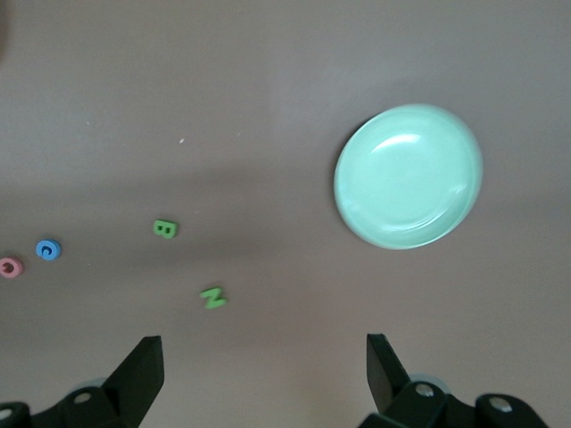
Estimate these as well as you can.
**From the camera, how far is the surface at x=299, y=33?
[1] 26 cm
[2] 46 cm**
[2] 46 cm

**From the camera, how far is the surface at x=412, y=401?
[1] 19 cm
[2] 10 cm**
[2] 10 cm

**From the camera, how far is the surface at x=545, y=29?
[1] 45 cm
[2] 97 cm**
[1] 45 cm

**From the camera, how far is the surface at x=67, y=376?
[1] 31 cm
[2] 58 cm**
[2] 58 cm

